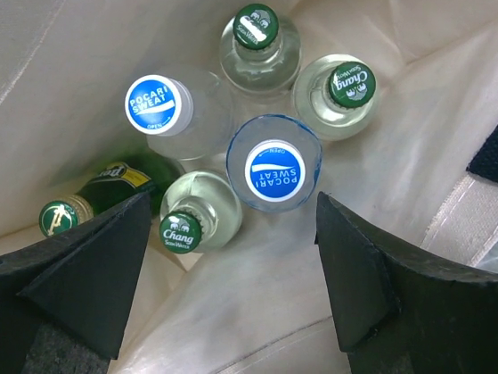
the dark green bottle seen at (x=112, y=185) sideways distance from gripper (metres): left 0.09
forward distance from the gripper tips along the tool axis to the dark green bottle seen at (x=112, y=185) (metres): 0.07
